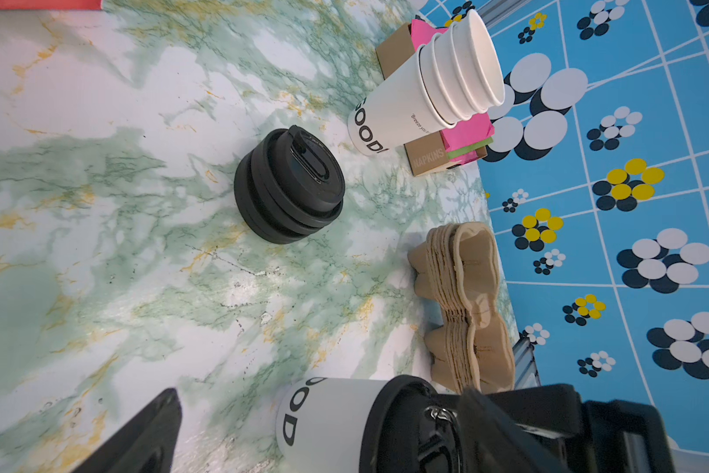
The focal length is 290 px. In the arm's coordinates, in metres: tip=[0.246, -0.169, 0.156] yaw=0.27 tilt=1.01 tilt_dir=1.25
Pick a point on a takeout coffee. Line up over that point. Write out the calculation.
Takeout coffee: pixel (327, 437)
Going straight down, the gripper lands at: (172, 368)
Error right in the picture ≈ 0.079 m
Error up in the picture ≈ -0.038 m
Picture right, in the arm's axes = (cos(yaw), sin(yaw)) = (cos(0.27), sin(0.27)) = (0.964, 0.267)
Picture up, in the arm's axes = (-sin(yaw), cos(yaw)) = (-0.267, 0.964)
Move = error right × picture right + error up × picture up = 0.079 × (0.964, 0.267) + (-0.038) × (-0.267, 0.964) = (0.086, -0.016) m
Goal = tip + move = (0.246, -0.169) + (0.086, -0.016) = (0.332, -0.185) m
Distance to move = √(0.086² + (-0.016)²) = 0.087 m
Lined up before moving (within 0.02 m)? 0.087 ≥ 0.02, so no
